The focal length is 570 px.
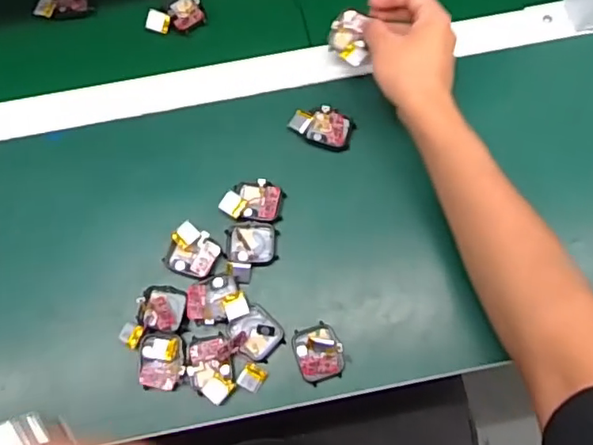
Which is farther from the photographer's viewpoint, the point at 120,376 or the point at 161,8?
the point at 161,8

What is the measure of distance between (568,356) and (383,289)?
16.0 centimetres

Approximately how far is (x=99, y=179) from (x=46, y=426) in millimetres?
284

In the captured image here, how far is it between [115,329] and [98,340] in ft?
0.06

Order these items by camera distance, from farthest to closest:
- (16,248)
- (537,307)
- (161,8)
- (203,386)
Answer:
(161,8) → (16,248) → (203,386) → (537,307)

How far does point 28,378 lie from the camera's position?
49.7 centimetres

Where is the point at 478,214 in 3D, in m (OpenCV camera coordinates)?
(0.144, -0.006, 0.449)

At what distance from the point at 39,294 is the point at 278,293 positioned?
21.6 cm

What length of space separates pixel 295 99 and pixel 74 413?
1.133 ft

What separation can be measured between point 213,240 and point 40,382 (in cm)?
19.4

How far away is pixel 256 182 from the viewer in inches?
20.48

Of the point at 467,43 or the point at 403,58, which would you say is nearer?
the point at 403,58

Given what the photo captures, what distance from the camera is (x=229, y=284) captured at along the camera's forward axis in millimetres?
498

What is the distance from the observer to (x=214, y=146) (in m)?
0.53

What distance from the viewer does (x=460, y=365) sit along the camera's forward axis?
0.47 m

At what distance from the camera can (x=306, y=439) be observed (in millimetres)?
616

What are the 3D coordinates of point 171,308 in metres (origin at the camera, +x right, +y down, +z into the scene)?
(-0.108, 0.074, 0.490)

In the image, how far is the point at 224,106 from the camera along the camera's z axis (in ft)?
1.76

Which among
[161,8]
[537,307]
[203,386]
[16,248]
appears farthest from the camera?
[161,8]

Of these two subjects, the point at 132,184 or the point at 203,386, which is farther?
the point at 132,184

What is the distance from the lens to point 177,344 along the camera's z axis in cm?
48.1

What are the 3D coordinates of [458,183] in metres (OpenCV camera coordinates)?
(0.131, -0.032, 0.459)

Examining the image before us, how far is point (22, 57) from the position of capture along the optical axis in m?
0.58
